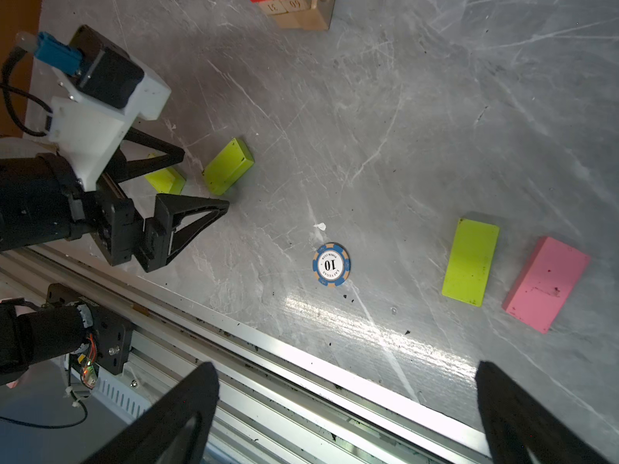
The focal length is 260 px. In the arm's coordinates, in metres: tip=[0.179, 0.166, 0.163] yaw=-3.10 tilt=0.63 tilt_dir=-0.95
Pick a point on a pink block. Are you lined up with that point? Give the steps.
Pink block: at (547, 283)
Going straight down, the gripper lands at: (405, 294)
Gap right in the picture ≈ 0.102 m
Gap up in the picture ≈ 0.017 m
Picture right, in the arm's axes = (cos(yaw), sin(yaw)) = (cos(-3.10), sin(-3.10)) = (-0.999, -0.042)
Picture up, in the arm's axes = (-sin(yaw), cos(yaw)) = (0.042, -0.999)
Move = gap right * picture right + gap up * picture up = 0.102 * (-0.999, -0.042) + 0.017 * (0.042, -0.999) = (-0.101, -0.021) m
New position = tip + move = (0.179, 0.166) + (-0.101, -0.021) = (0.078, 0.145) m
Length of the move = sqrt((-0.101)^2 + (-0.021)^2) = 0.103 m
Lined up (within 0.02 m)? 0.103 >= 0.02, so no
